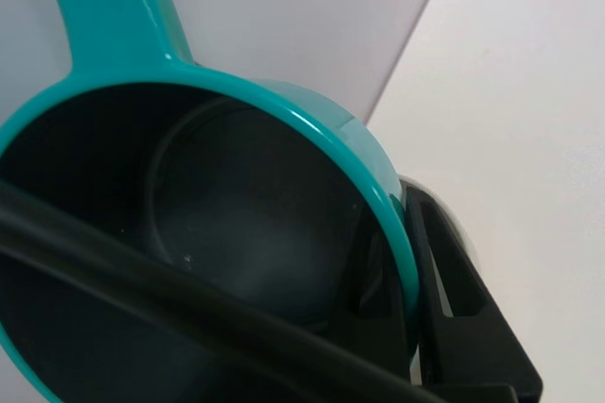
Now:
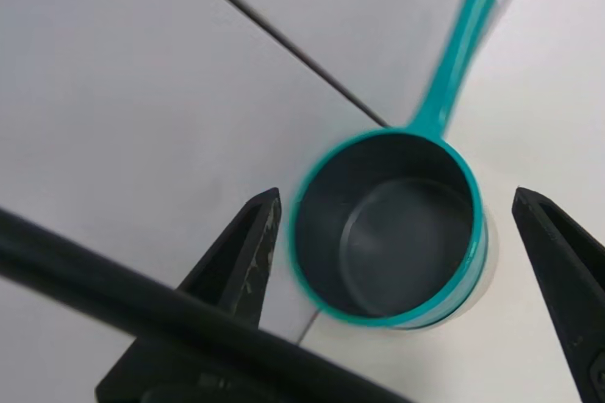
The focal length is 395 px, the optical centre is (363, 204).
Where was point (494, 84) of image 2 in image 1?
[432, 76]
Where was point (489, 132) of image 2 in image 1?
[431, 132]
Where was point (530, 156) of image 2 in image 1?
[480, 157]
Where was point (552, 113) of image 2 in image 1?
[501, 104]
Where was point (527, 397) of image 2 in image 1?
out of view
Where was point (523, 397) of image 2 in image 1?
out of view
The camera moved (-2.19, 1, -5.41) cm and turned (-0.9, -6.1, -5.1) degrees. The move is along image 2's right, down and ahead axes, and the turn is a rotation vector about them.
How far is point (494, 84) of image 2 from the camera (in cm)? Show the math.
In image 1: (432, 76)
Lens distortion: small
Corrected for the turn = (432, 76) rotated by (0.9, 6.1, 5.1) degrees = (489, 74)
Disparity in y = 74 - 84 = -10 px
Pixels from centre = 74 - 204 = -130 px
Depth = (focal length * move down - pixels from centre * move ahead) / disparity = (395 * 1 - (-130) * (-5.41)) / (-10) = (395 - 703.3) / (-10) = -308.3 / (-10) = 30.8 cm
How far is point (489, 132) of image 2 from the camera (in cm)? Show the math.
In image 1: (431, 132)
Lens distortion: small
Corrected for the turn = (431, 132) rotated by (0.9, 6.1, 5.1) degrees = (482, 132)
Disparity in x = 482 - 489 = -7 px, too small to triangulate
Depth: about 30.6 cm
